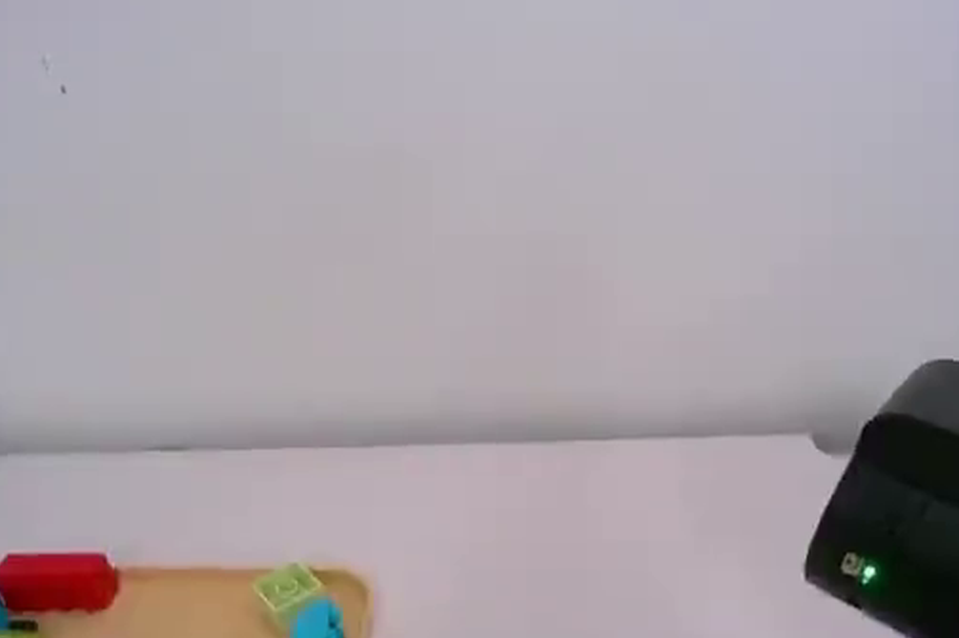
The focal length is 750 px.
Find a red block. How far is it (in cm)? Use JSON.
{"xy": [31, 579], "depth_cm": 45.3}
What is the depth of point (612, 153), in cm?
51.6
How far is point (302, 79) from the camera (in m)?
0.49
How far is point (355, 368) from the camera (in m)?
0.61
